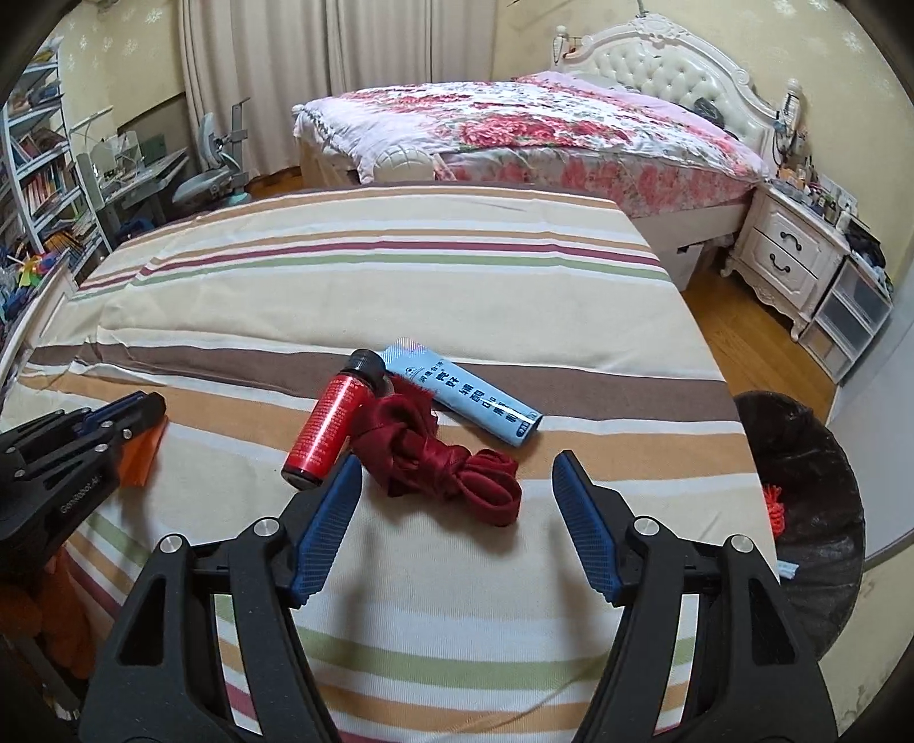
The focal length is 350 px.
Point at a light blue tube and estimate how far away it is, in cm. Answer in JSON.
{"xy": [469, 396], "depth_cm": 15.7}
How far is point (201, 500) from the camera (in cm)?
12.9
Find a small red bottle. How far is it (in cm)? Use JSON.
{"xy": [325, 423], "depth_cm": 13.6}
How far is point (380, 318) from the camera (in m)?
0.207
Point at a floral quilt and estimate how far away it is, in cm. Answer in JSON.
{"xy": [543, 126], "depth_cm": 59.2}
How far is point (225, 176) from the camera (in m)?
1.528
